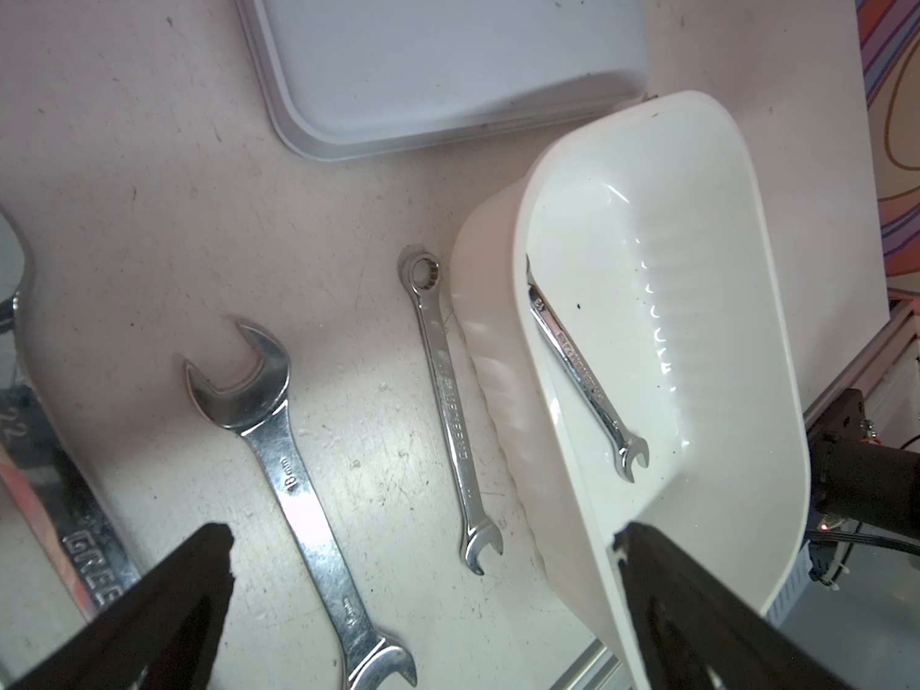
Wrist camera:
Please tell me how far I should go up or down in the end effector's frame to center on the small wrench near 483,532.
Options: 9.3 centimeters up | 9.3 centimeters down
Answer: 9.3 centimeters down
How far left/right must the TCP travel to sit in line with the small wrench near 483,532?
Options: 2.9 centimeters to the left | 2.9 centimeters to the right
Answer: 2.9 centimeters to the right
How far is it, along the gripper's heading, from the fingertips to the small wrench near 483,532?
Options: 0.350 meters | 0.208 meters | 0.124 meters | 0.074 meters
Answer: 0.074 meters
